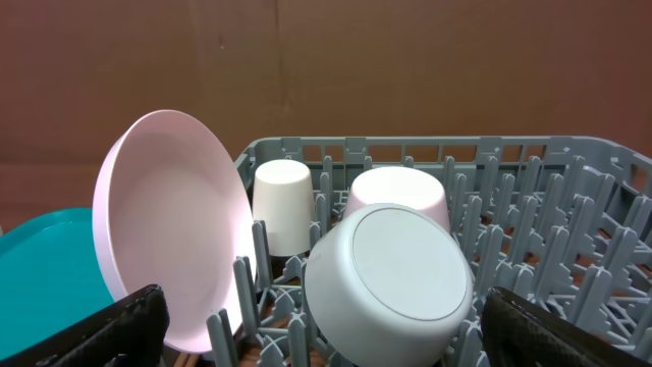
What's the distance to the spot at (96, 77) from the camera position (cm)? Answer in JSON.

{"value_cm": 61.6}

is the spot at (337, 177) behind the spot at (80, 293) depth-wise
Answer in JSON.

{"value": true}

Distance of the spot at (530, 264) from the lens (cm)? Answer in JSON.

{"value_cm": 36.0}

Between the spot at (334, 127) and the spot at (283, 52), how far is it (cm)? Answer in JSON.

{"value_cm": 15.4}

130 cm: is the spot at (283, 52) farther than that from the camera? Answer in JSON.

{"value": false}

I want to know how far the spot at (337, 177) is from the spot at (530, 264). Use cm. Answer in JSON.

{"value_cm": 26.8}

